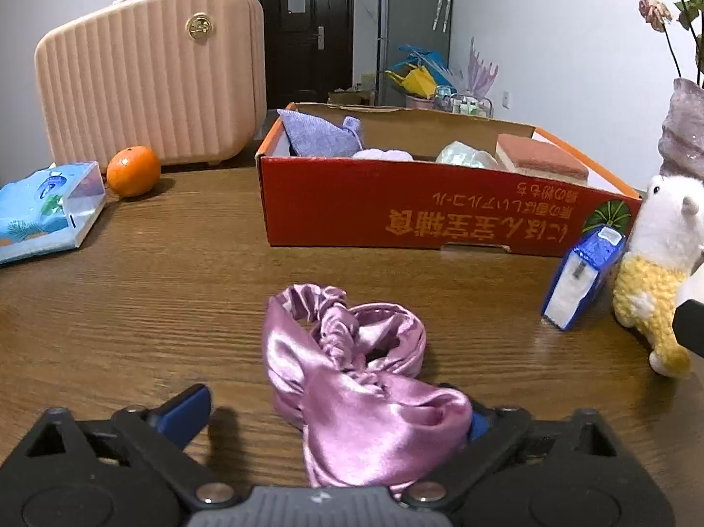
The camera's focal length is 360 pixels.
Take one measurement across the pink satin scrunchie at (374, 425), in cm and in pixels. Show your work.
Physical span ≈ 6.4 cm
Edges: (284, 417), (422, 353)
Span in the image = √((422 − 284)² + (417 − 353)²) = 152 px
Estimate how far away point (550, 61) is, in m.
0.976
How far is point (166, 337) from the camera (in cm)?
19.5
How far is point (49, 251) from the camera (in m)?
0.264
